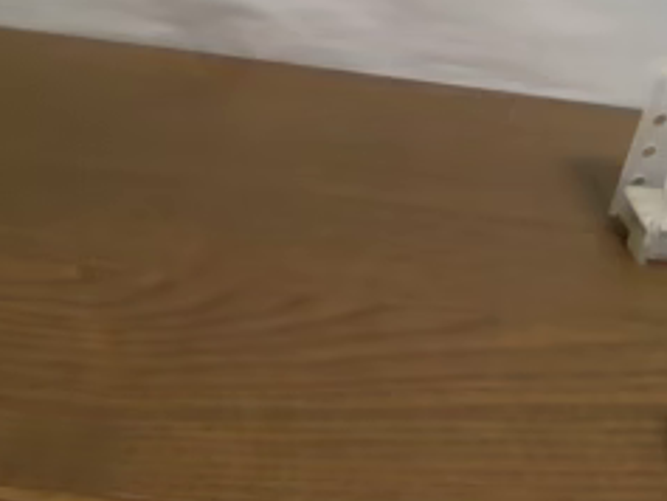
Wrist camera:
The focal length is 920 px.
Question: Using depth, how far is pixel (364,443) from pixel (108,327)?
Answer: Best guess: 11.7 centimetres.

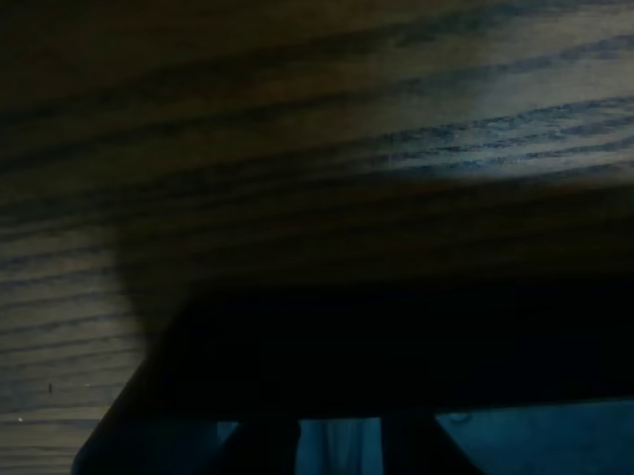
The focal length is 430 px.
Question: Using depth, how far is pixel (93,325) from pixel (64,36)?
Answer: Best guess: 7.3 centimetres.

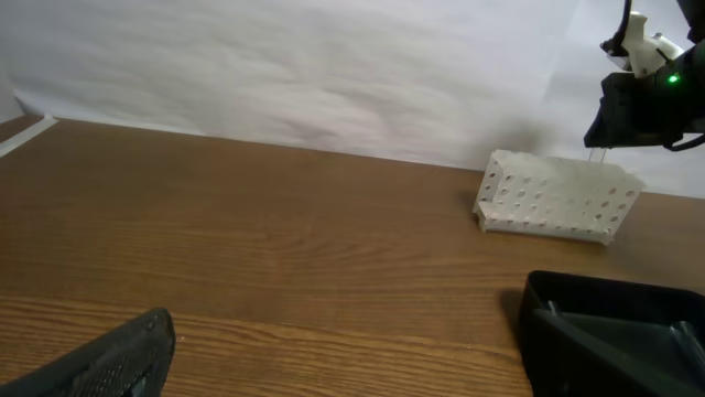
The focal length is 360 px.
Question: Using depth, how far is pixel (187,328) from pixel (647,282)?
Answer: Best guess: 50.1 centimetres.

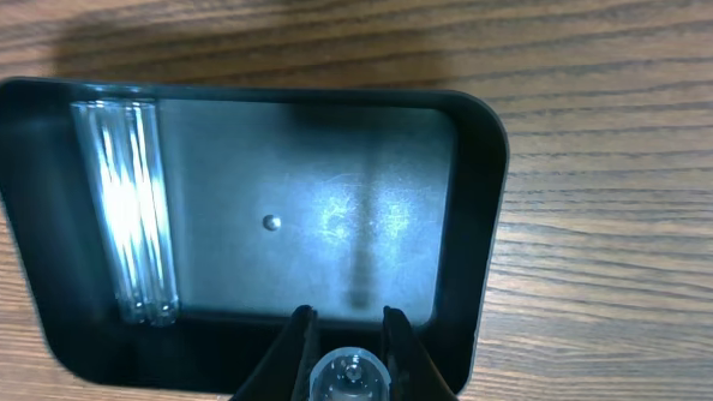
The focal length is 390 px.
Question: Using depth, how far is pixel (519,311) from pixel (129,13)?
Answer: Best guess: 22.1 centimetres.

